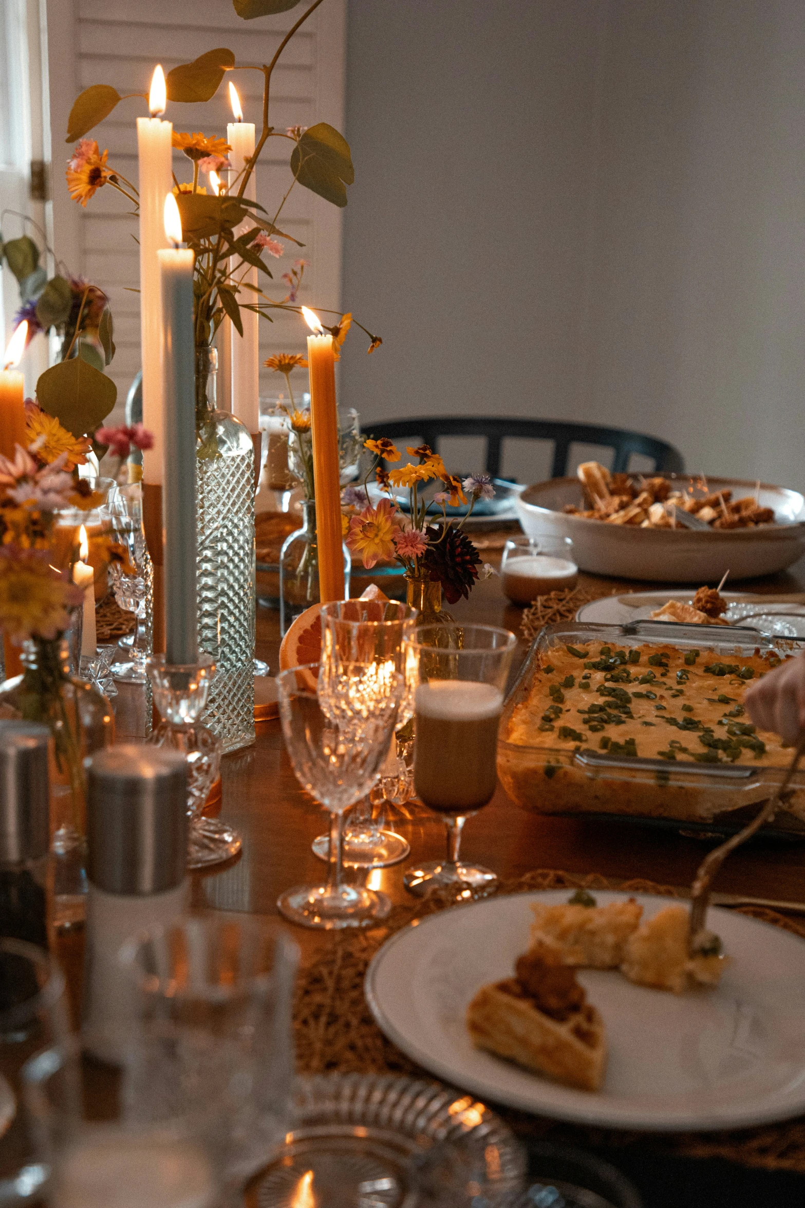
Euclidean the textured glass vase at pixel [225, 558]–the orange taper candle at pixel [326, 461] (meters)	0.090
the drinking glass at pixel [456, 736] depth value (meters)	0.941
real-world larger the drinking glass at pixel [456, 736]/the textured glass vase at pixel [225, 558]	textured glass vase
